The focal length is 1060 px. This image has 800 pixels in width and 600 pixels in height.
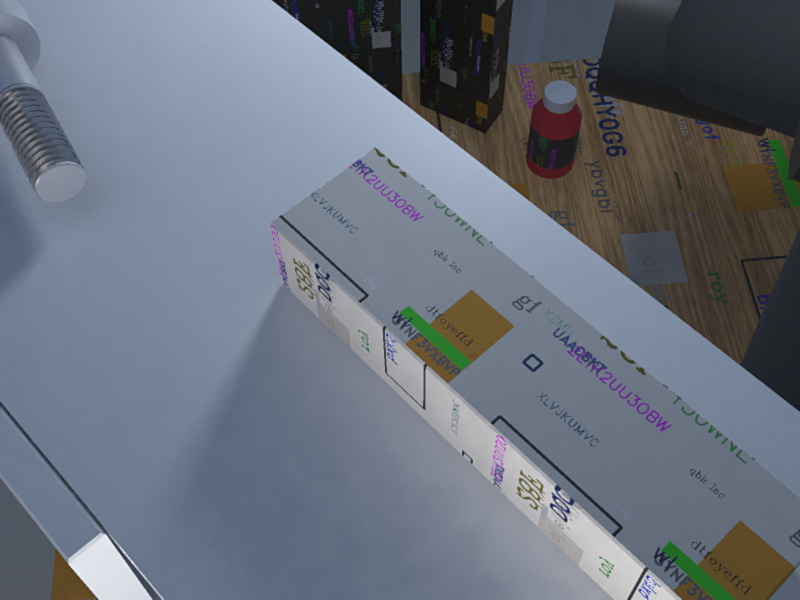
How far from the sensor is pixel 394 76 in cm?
103.2

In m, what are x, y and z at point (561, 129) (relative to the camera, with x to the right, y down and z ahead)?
(0.154, -0.162, 1.009)

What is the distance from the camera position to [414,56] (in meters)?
2.249

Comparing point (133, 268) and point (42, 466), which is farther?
point (133, 268)

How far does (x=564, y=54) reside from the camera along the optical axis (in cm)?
224.5

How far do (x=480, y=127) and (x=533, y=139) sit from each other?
80 mm

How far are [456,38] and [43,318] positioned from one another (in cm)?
71.1

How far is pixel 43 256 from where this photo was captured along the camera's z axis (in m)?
0.393

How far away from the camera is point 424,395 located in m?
0.339

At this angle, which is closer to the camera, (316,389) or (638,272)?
(316,389)

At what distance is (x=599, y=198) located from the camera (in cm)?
105.4

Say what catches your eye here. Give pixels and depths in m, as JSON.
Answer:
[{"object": "bolt", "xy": [33, 113], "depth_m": 0.394}]

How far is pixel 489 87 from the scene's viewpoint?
3.426 feet

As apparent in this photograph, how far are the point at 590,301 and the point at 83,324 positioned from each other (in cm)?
18.1

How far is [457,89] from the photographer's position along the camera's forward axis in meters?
1.072

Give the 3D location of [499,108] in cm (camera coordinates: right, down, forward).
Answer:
(10.4, -19.9, 110.4)

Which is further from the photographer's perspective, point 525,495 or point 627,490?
point 525,495

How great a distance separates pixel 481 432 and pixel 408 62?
1.995m
